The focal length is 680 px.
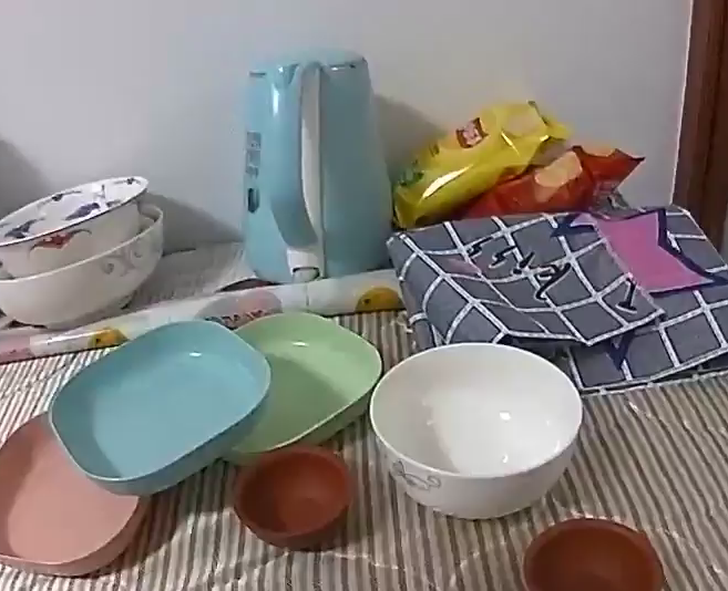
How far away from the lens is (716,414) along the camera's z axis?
17.15 inches

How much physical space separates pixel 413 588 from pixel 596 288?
0.945ft

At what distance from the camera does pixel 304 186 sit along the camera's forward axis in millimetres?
575

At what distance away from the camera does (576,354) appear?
48.7cm

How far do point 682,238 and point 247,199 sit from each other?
15.18 inches

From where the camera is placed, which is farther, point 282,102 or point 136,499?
point 282,102

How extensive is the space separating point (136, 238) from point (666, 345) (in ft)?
1.517

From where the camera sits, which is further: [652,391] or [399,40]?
[399,40]

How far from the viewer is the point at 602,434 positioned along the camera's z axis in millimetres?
431

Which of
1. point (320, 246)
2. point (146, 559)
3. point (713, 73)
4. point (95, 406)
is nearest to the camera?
point (146, 559)

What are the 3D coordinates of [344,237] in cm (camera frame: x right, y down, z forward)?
(-1.8, -5.2, 60.8)

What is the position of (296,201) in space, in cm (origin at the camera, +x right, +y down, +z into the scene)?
(-5.5, -7.4, 53.6)

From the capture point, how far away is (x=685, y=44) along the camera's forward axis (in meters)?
0.682

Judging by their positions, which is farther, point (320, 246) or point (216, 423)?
point (320, 246)

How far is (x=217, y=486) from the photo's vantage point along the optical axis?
1.414 feet

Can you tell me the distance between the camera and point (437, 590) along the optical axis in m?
0.341

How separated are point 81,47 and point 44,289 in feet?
0.902

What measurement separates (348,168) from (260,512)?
0.318 metres

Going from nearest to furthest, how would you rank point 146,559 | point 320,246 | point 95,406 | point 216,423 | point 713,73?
1. point 146,559
2. point 216,423
3. point 95,406
4. point 320,246
5. point 713,73

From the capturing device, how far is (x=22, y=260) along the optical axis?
0.574 m

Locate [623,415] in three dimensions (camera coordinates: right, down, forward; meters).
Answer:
(0.180, 0.082, 0.446)

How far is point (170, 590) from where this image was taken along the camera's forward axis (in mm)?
360
